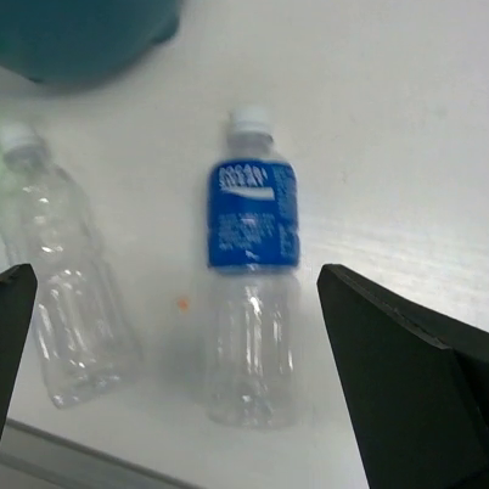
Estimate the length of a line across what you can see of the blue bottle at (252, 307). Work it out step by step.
Actual size ≈ 22.4 cm
Endpoints: (252, 427), (254, 107)
Apparent size = √((254 - 252)² + (427 - 107)²) = 320 px
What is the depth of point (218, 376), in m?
0.341
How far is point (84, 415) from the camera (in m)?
0.358
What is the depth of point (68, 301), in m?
0.377
